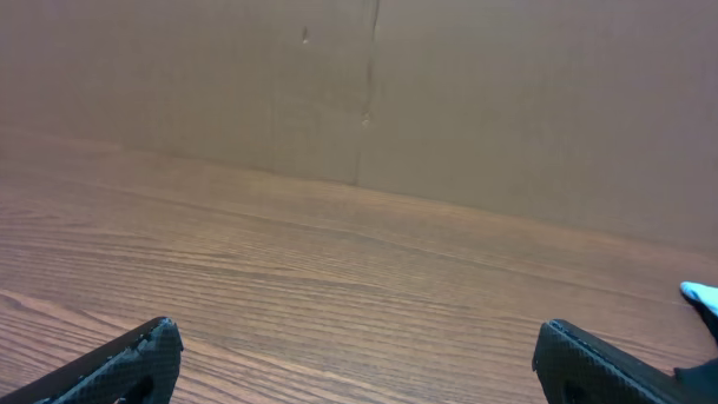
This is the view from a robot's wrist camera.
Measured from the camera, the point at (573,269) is 0.492 m away.
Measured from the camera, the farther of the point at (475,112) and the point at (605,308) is the point at (475,112).
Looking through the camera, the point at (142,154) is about 0.675 m away.
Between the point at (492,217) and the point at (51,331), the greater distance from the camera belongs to the point at (492,217).
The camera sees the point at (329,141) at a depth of 0.623 m.
